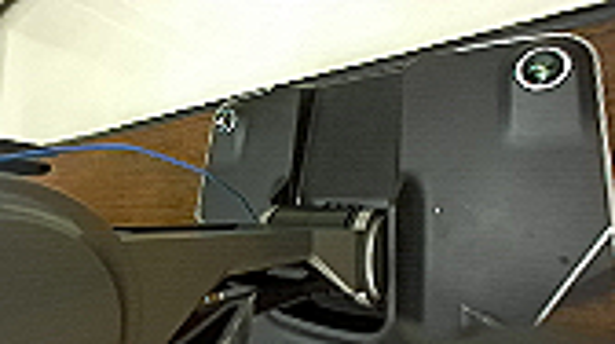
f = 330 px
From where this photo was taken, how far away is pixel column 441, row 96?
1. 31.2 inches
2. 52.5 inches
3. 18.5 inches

3

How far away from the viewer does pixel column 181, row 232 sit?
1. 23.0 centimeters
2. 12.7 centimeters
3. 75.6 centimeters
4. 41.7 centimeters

1

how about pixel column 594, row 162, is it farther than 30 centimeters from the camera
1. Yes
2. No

1

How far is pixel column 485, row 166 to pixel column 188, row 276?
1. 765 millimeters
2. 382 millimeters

2

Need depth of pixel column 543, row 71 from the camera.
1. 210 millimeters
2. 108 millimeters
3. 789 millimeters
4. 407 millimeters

4

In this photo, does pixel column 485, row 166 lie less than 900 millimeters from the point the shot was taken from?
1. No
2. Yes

2

